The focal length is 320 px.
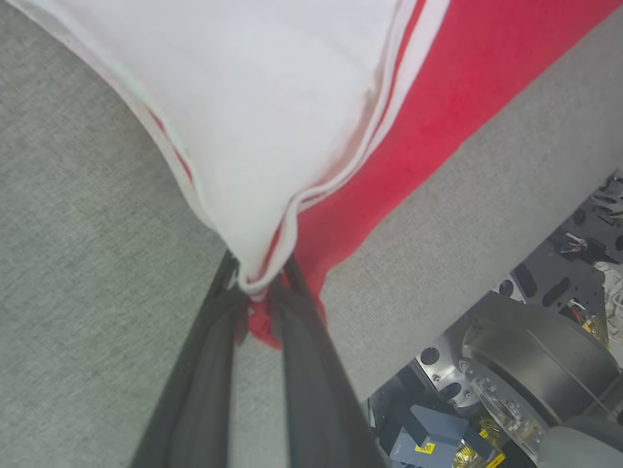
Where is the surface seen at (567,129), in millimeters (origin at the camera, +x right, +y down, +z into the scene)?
(145, -59, 188)

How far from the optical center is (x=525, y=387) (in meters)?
0.357

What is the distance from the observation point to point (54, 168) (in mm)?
107

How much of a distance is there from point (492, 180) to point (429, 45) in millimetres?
80

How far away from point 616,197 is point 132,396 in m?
0.643

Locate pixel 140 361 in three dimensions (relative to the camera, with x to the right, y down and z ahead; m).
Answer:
(-0.076, 0.057, 0.135)

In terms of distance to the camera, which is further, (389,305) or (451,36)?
(389,305)

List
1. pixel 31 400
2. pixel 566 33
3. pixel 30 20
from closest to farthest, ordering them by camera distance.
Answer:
pixel 30 20 → pixel 31 400 → pixel 566 33

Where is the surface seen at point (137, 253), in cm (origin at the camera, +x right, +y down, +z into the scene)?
(-7.1, 0.8, 12.4)

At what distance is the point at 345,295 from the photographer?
0.538 ft

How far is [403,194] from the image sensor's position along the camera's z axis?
0.158 m

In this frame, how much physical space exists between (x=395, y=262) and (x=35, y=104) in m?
0.171

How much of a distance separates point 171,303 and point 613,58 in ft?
0.903

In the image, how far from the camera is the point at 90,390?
0.131 m

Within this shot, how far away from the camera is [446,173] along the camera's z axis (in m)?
0.165

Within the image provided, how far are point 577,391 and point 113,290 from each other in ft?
1.397

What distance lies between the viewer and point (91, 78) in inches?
4.14

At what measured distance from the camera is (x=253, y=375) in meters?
0.158

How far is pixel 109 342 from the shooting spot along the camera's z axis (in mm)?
129

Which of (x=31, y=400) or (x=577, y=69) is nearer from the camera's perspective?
(x=31, y=400)

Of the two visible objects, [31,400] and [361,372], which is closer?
[31,400]

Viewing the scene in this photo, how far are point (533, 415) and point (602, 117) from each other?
1.012 ft

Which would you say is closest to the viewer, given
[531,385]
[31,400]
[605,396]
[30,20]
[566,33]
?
[30,20]
